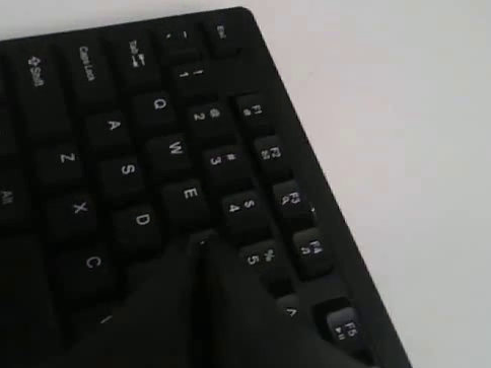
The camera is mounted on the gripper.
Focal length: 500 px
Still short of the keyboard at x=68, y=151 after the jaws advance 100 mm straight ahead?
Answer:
nope
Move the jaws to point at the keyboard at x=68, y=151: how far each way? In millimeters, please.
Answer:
Aiming the tool tip at the keyboard at x=68, y=151 without moving forward requires 44 mm to the left and 15 mm up.
